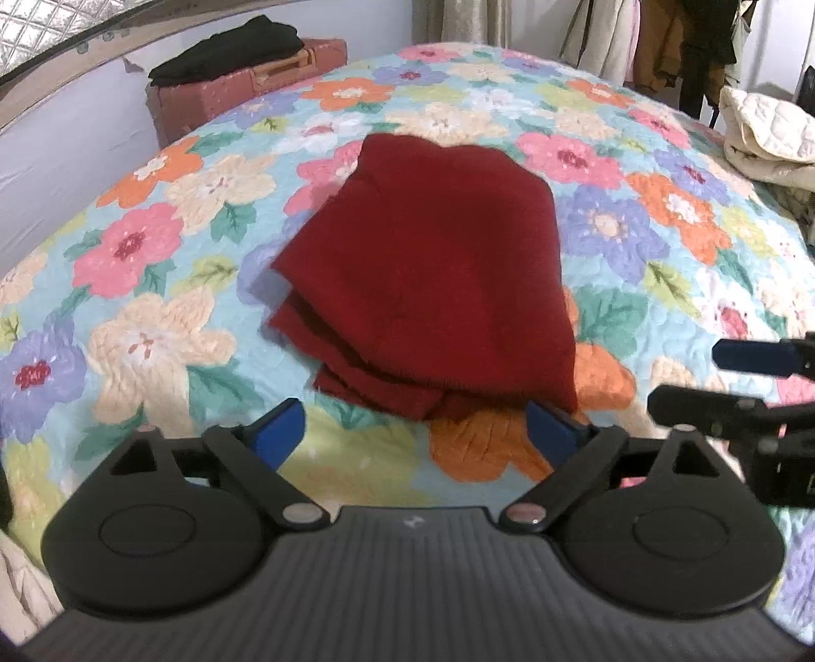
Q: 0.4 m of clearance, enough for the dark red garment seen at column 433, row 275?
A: Yes
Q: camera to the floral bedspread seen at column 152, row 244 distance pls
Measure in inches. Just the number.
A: 13.9
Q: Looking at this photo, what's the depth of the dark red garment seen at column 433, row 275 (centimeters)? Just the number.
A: 27.1
